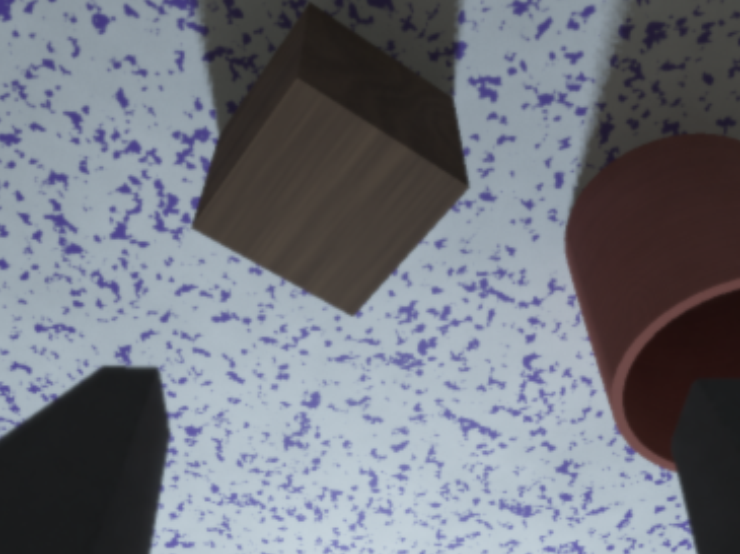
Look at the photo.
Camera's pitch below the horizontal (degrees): 53
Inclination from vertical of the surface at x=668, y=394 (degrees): 0
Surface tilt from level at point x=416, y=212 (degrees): 0
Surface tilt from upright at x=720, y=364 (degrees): 0
